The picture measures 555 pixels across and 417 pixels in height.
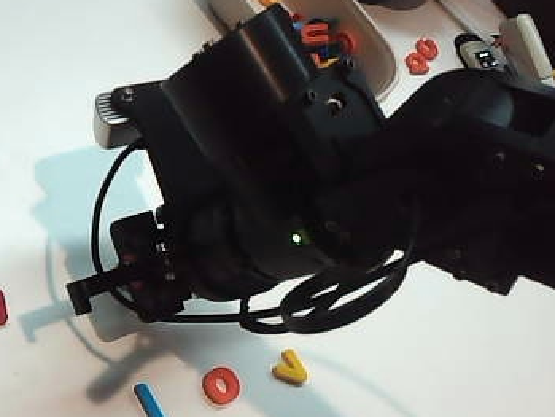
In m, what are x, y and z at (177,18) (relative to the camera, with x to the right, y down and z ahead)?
(-0.084, -0.157, 0.610)

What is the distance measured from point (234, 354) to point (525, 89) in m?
0.279

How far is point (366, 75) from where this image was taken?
65.5 cm

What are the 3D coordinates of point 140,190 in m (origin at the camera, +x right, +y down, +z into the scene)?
(-0.098, -0.013, 0.512)

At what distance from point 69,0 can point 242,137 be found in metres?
0.331

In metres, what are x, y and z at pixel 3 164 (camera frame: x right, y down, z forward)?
(-0.181, -0.030, 0.468)

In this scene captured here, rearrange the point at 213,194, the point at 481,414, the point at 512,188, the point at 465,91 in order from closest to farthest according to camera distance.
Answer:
the point at 512,188 < the point at 465,91 < the point at 213,194 < the point at 481,414

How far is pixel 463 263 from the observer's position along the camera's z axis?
265 mm

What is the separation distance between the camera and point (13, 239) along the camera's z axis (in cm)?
44.6

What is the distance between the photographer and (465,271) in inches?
10.51

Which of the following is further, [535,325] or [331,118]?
[535,325]

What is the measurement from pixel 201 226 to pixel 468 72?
0.144 meters

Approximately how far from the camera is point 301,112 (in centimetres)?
28.6

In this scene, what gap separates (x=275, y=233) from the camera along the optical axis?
12.13 inches

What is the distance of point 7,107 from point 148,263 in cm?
18.8

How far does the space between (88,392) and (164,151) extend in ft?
0.521

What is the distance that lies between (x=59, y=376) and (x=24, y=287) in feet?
0.199

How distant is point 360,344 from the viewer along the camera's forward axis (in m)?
0.545

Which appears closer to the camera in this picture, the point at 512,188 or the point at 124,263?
the point at 512,188

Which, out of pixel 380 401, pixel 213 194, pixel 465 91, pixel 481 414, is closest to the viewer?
pixel 465 91

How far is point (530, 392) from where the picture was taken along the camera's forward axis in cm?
60.9

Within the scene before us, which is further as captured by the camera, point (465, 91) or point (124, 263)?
point (124, 263)

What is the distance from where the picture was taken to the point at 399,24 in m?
0.759
